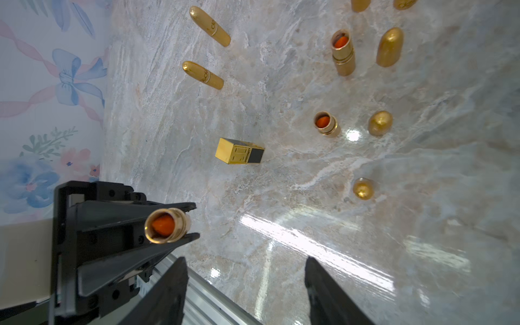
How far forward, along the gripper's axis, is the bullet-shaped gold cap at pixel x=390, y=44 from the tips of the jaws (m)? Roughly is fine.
0.13 m
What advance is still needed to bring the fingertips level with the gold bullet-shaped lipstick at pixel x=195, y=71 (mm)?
219 mm
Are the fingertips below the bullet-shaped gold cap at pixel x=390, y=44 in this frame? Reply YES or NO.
YES
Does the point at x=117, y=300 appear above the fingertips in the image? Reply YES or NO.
NO
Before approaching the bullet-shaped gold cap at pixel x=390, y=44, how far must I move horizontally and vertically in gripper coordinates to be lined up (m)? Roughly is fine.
Right by 0.12 m, then up by 0.10 m
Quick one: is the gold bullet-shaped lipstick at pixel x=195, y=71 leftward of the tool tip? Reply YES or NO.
YES
